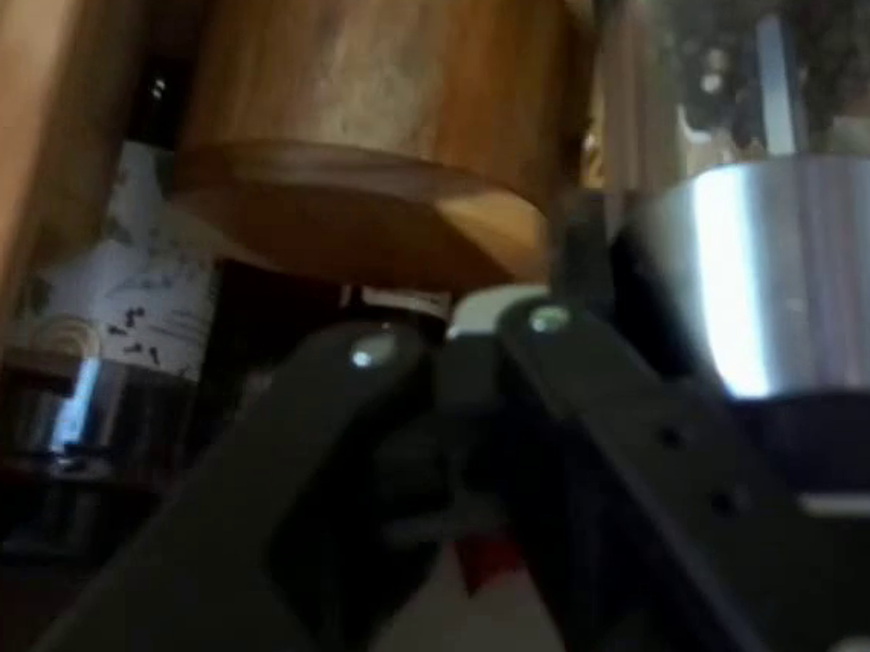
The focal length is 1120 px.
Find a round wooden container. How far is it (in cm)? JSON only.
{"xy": [376, 158], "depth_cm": 23.5}
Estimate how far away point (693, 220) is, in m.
0.133
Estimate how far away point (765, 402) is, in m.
0.118
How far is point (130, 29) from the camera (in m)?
0.284
